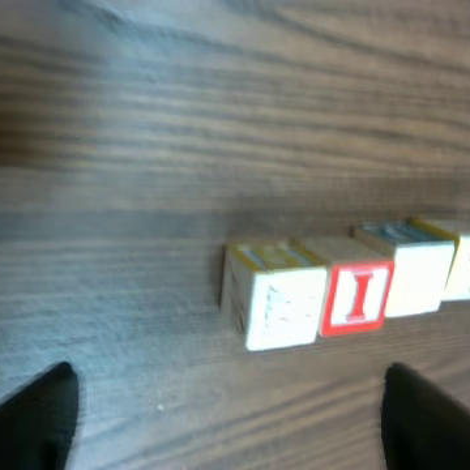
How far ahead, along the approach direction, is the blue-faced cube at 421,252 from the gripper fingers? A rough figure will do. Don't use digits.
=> Eight centimetres
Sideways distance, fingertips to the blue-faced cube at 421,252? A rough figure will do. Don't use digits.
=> Right: eight centimetres
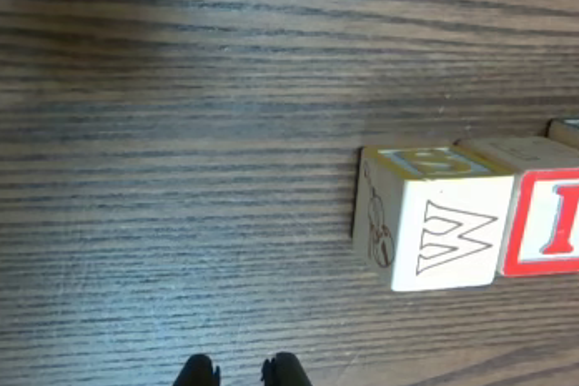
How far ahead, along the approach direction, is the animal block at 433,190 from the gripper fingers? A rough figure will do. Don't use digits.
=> Five centimetres
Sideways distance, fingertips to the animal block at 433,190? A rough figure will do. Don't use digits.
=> Right: five centimetres
